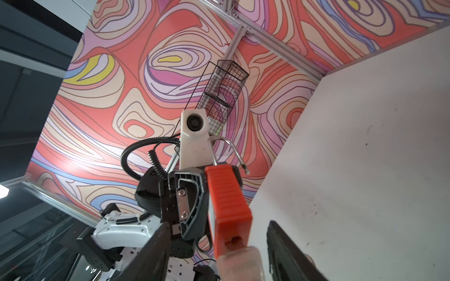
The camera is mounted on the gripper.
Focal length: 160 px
Operator: Which way should the gripper move sideways to line up with the blurred key, left or right?
Robot: Right
Operator: As seen in the frame, should the blurred key be carried up or down to reach the padlock?
Robot: Up
